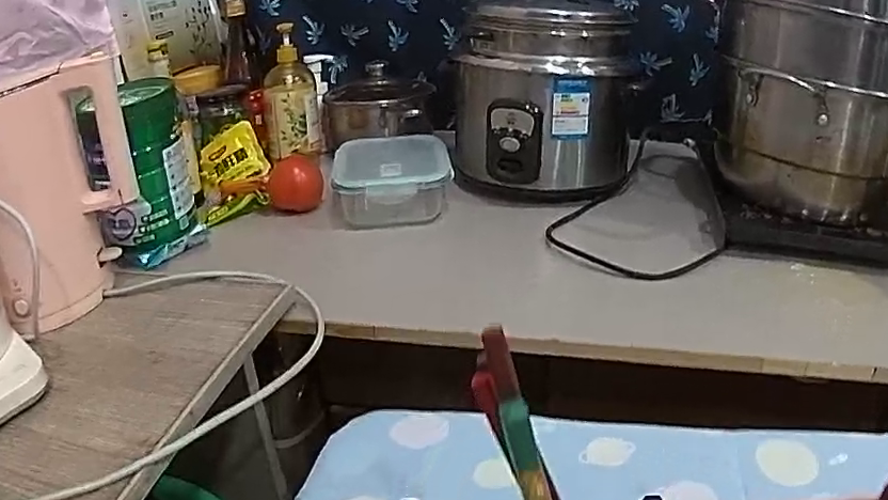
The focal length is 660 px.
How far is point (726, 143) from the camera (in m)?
0.777
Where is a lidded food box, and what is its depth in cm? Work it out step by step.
Pixel: (390, 180)
Endpoints: (331, 185), (450, 177)
Span in pixels = sqrt((450 - 331)^2 + (185 - 177)^2) = 119 px
Physical span: about 14.3 cm
Distance = focal length * physical span / span in pixels = 660 * 14.3 / 119 = 79.3 cm
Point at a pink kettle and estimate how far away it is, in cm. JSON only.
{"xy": [43, 206], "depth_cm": 47.9}
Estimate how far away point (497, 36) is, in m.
0.755
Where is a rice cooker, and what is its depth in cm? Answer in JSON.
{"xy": [544, 99], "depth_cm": 76.6}
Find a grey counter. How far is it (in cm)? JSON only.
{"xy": [486, 281], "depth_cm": 67.5}
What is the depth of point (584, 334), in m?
0.596
